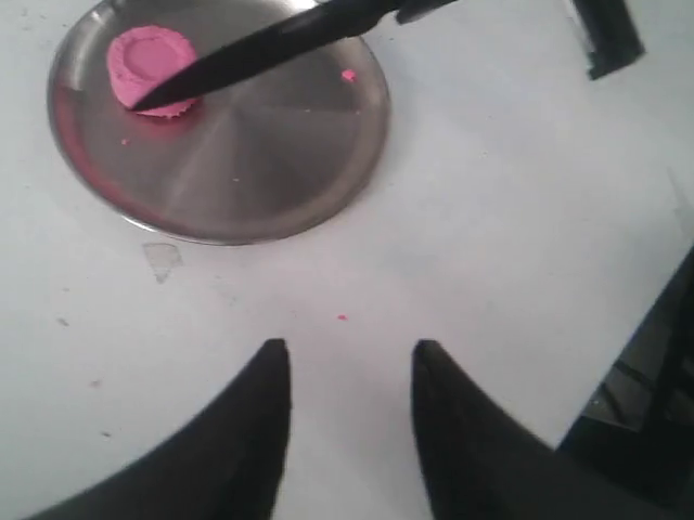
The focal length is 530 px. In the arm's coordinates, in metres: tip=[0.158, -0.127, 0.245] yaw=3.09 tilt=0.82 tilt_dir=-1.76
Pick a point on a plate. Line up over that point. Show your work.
Plate: pixel (272, 164)
Going straight down, the gripper lands at: (290, 452)
Offset right in the image ≈ -0.025 m
Offset up in the image ≈ 0.209 m
Image right, in the arm's axes = (cos(yaw), sin(yaw)) = (cos(3.09), sin(3.09)) = (-0.999, 0.052)
Image up, in the arm's axes = (-sin(yaw), cos(yaw)) = (-0.052, -0.999)
Move = offset right × image right + offset up × image up = -0.025 × (-0.999, 0.052) + 0.209 × (-0.052, -0.999) = (0.014, -0.210) m
Target = tip + move = (0.158, -0.127) + (0.014, -0.210) = (0.172, -0.337) m
Distance to move = √(0.014² + (-0.210)²) = 0.210 m
Lined up already (within 0.02 m)? 0.210 ≥ 0.02, so no
